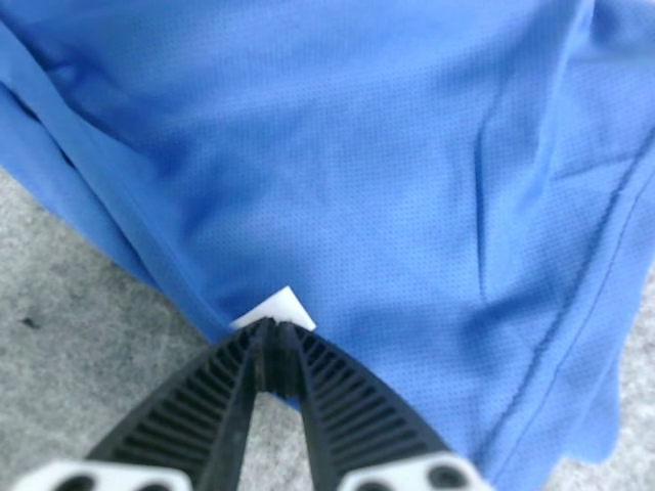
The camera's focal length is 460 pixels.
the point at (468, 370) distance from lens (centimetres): 13.9
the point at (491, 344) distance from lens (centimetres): 14.1
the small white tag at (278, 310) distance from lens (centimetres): 12.9
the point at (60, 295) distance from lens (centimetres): 14.0
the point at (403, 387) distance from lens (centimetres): 13.6
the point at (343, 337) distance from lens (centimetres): 13.7
